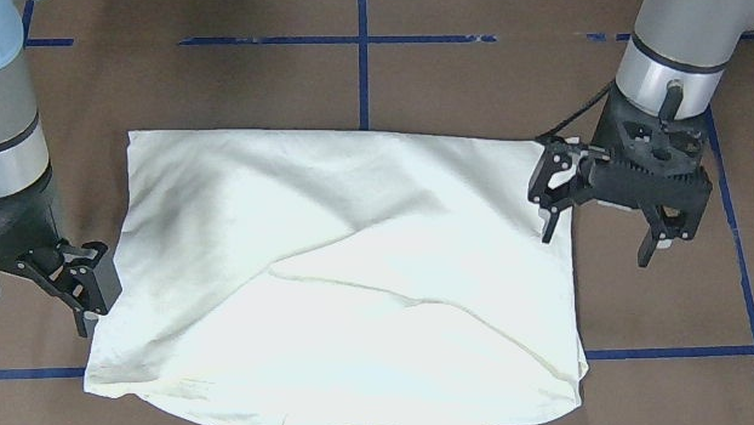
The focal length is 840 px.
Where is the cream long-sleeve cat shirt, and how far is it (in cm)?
(281, 288), 83.1 cm
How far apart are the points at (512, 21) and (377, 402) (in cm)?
49.9
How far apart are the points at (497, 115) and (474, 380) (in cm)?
31.8
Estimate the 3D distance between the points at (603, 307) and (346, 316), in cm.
26.7
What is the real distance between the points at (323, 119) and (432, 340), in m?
0.292
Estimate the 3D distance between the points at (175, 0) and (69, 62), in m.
0.146
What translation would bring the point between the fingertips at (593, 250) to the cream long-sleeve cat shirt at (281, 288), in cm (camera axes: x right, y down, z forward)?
-29.9, 3.7, 5.2
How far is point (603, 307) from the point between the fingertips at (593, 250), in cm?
11.5
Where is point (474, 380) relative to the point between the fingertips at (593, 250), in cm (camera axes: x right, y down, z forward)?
-10.8, 12.7, 4.2
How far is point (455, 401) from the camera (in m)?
0.812
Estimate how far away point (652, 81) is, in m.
0.623
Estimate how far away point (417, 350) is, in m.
0.832
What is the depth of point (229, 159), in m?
0.890
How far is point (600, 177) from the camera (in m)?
0.712
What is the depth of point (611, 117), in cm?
64.8
